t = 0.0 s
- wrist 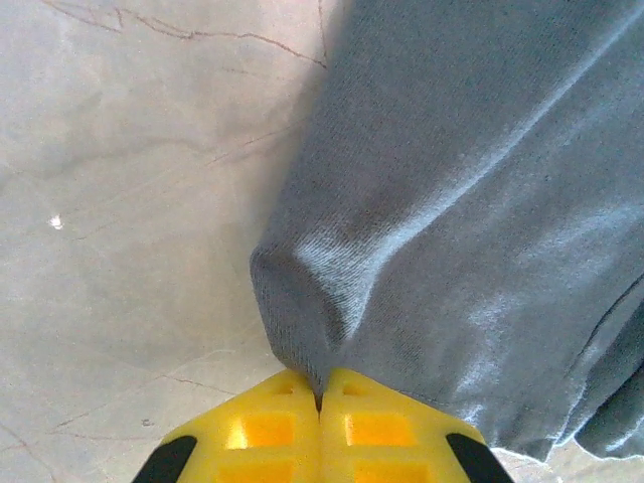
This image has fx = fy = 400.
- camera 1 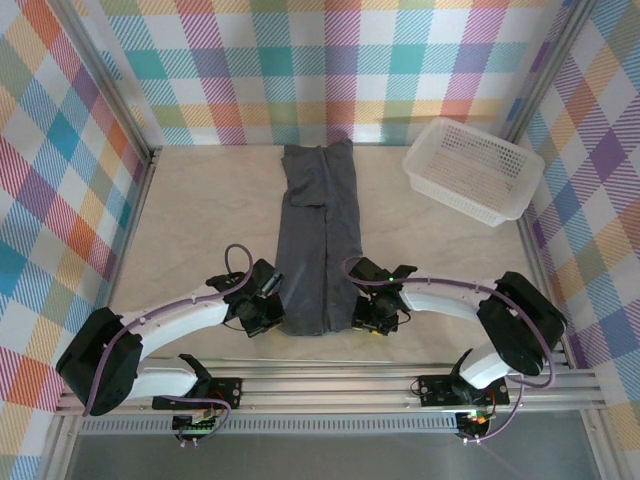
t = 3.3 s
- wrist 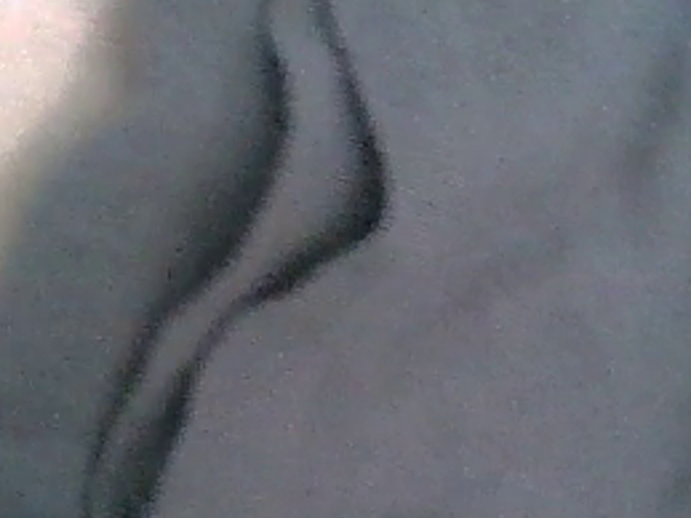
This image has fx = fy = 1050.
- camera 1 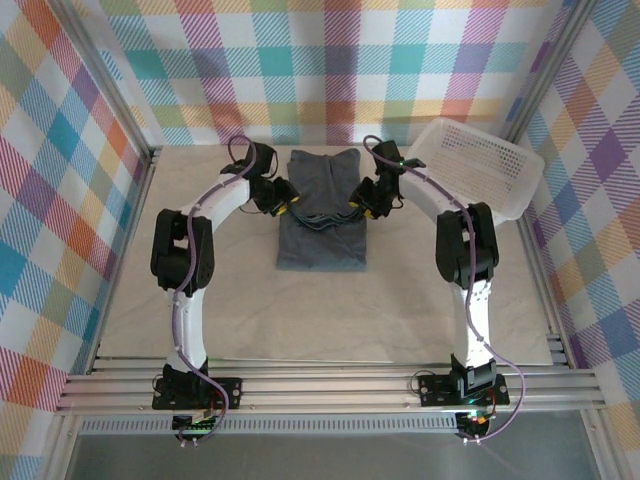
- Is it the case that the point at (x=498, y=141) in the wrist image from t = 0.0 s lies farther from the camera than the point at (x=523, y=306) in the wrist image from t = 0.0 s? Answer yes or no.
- no
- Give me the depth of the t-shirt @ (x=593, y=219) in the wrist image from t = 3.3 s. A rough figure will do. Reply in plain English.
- Measured from the camera, the t-shirt @ (x=593, y=219) in the wrist image from t = 3.3 s is 19 centimetres away.
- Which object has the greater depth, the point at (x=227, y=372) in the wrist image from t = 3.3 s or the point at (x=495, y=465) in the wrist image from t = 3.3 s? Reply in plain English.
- Ranking the point at (x=227, y=372) in the wrist image from t = 3.3 s and the point at (x=495, y=465) in the wrist image from t = 3.3 s by depth, the farther comes out as the point at (x=495, y=465) in the wrist image from t = 3.3 s.
